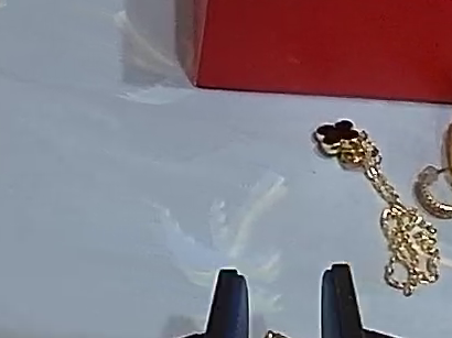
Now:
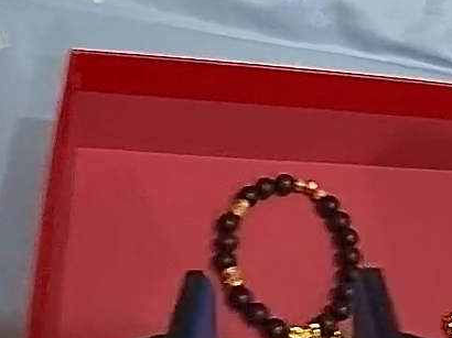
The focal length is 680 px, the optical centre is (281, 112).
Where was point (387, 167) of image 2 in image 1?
out of view
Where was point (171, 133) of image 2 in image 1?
out of view
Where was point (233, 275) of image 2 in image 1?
out of view
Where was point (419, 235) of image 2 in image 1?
out of view
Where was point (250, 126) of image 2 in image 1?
out of view
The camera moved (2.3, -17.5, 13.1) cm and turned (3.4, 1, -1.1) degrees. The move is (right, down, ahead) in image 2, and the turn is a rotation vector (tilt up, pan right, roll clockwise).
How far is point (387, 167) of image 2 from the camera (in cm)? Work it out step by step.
In image 1: out of view, so can't triangulate
Depth ≈ 28.6 cm
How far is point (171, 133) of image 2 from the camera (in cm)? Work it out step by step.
In image 1: out of view, so can't triangulate
Depth ≈ 25.9 cm
